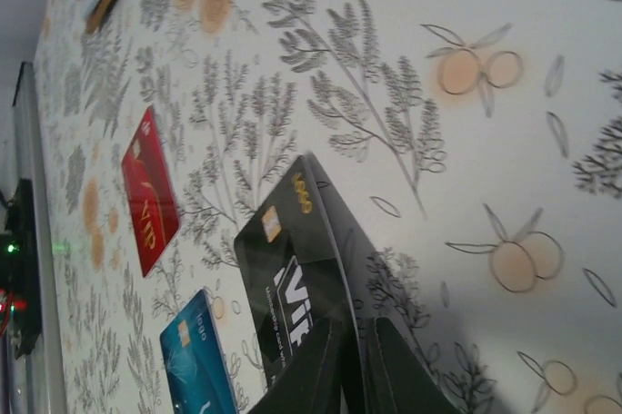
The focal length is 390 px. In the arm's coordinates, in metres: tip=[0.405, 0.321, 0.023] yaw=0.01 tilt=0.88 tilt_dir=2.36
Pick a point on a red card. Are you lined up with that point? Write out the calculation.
Red card: at (144, 164)
Spot straight below the gripper: (387, 331)
Offset right in the image ≈ -0.173 m
Offset up in the image ≈ 0.073 m
Image right, in the arm's axes = (cos(yaw), sin(yaw)) = (cos(0.01), sin(0.01)) = (1.000, 0.010)
Image up, in the arm's axes = (-sin(yaw), cos(yaw)) = (-0.010, 1.000)
Move = offset right × image right + offset up × image up = -0.173 × (1.000, 0.010) + 0.073 × (-0.010, 1.000) = (-0.174, 0.071) m
New position = tip + move = (0.405, 0.321) + (-0.174, 0.071) = (0.231, 0.392) m
Length of the move = √((-0.174)² + 0.071²) = 0.188 m
Lined up (within 0.02 m)? 0.188 ≥ 0.02, so no
